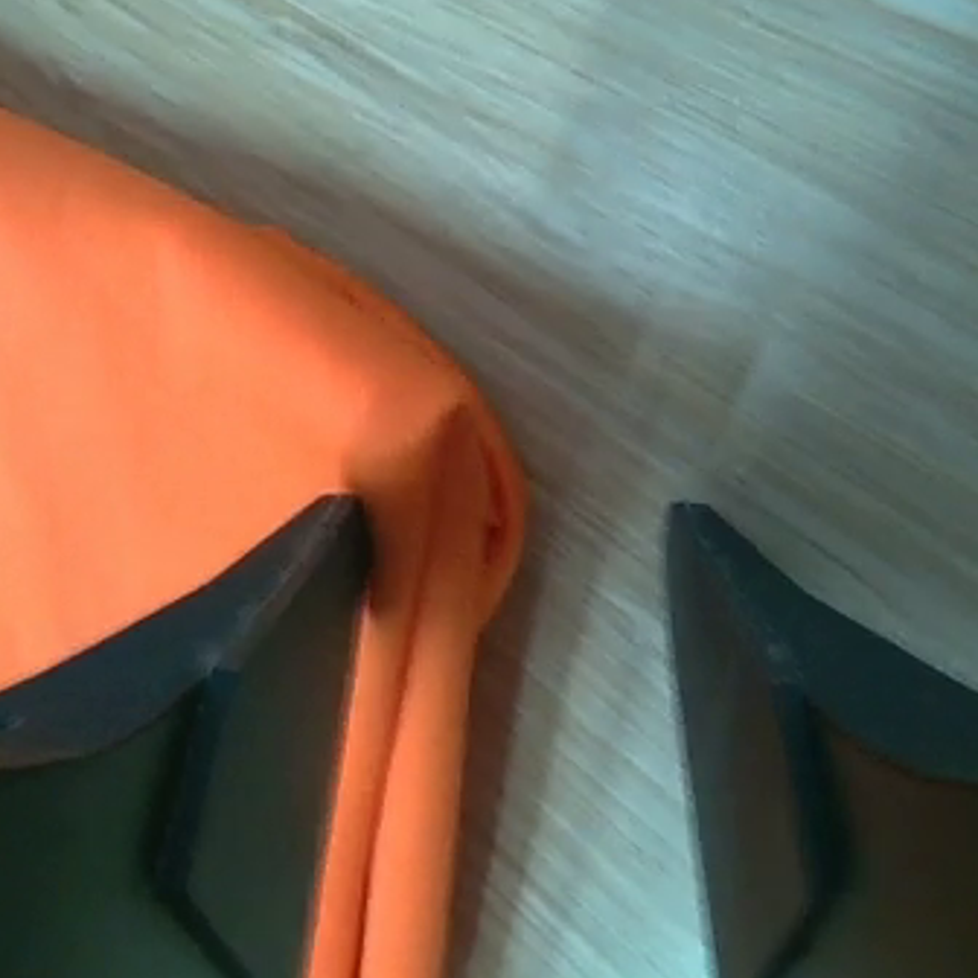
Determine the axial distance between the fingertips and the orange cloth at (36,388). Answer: About 0.045 metres
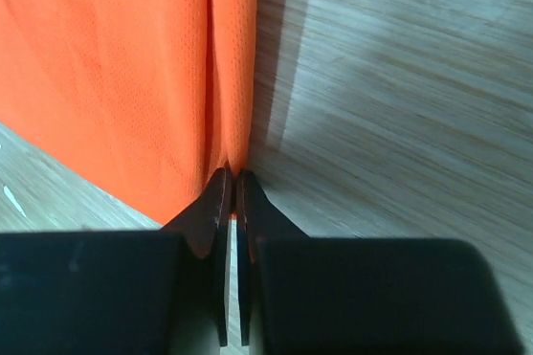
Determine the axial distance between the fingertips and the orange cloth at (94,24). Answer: About 0.061 metres
